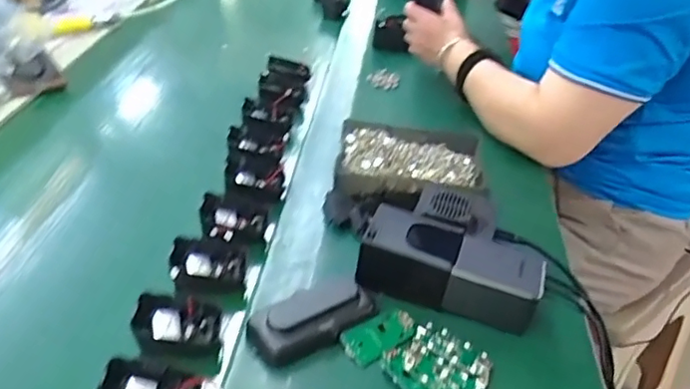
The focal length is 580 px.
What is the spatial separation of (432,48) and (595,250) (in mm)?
369

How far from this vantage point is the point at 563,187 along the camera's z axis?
787 millimetres

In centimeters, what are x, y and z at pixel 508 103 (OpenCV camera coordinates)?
(20.3, -11.4, 72.2)

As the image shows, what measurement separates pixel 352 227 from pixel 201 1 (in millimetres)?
891

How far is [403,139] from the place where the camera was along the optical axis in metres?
0.69

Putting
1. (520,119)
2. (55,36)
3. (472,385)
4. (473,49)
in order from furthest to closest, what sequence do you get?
1. (55,36)
2. (473,49)
3. (520,119)
4. (472,385)

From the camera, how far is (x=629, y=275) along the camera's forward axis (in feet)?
2.64

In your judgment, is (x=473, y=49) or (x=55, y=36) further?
(x=55, y=36)

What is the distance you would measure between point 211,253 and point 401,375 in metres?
0.21

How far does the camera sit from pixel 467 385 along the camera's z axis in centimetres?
45.1

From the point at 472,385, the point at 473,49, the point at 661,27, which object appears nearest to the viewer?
the point at 472,385

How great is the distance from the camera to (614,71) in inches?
25.14

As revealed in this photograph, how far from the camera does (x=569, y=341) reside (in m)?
0.51

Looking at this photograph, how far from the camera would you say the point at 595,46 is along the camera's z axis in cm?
63.8

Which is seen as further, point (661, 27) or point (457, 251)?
point (661, 27)

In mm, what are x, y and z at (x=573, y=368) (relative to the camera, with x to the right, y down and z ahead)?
(192, 146, 487)

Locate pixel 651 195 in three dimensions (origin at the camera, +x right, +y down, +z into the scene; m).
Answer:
(0.404, 0.002, 0.764)

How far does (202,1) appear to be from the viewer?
4.234ft

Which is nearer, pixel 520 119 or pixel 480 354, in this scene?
pixel 480 354

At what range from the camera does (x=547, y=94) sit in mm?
682

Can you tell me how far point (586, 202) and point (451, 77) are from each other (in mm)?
253

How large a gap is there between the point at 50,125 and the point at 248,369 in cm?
56.1

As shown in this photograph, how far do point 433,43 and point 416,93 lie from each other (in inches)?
3.23
